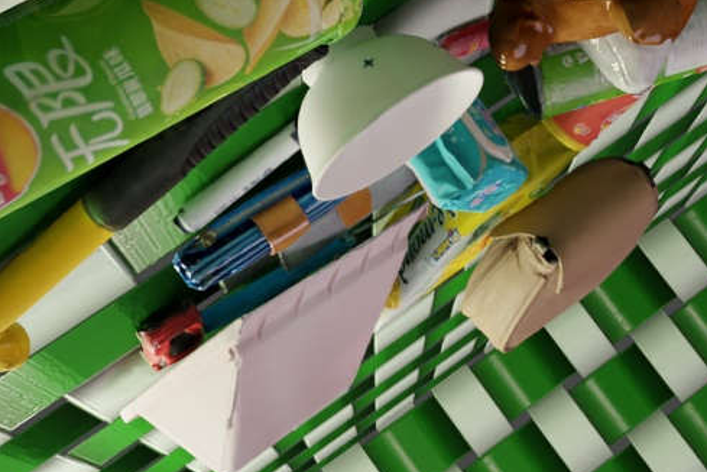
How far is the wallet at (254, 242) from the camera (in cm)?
87.4
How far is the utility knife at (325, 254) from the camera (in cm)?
106.3
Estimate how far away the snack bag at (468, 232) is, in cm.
120.2
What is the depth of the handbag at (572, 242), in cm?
119.2
